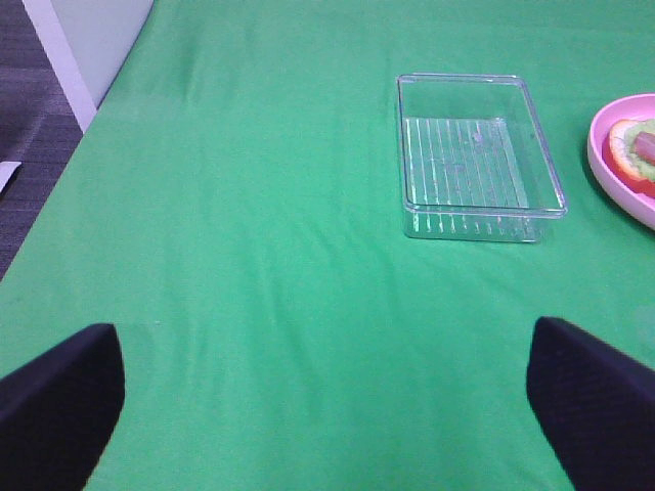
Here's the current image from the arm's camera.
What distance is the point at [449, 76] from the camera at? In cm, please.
About 54.1 cm.
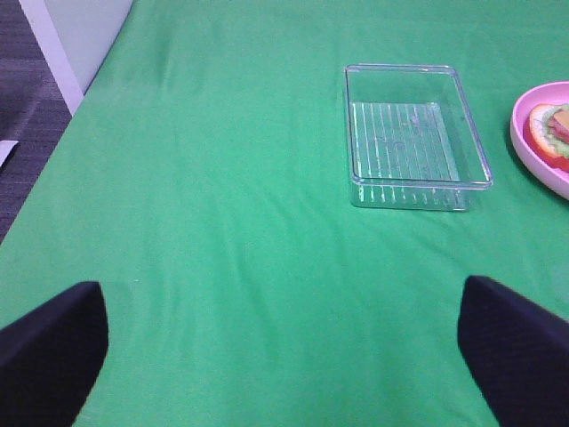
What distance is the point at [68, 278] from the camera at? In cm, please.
About 40.2 cm.
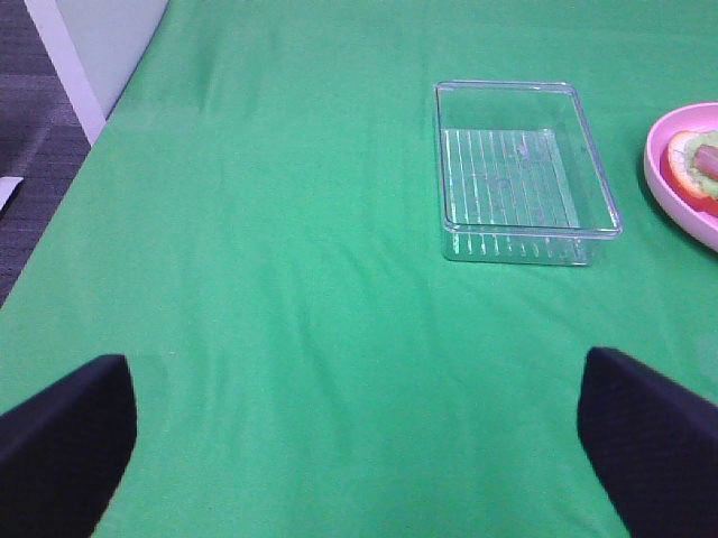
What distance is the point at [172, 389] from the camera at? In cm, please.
About 38.4 cm.
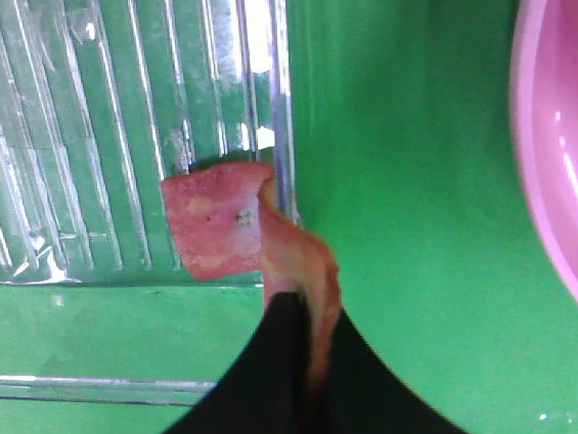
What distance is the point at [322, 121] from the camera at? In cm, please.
About 15.9 cm.
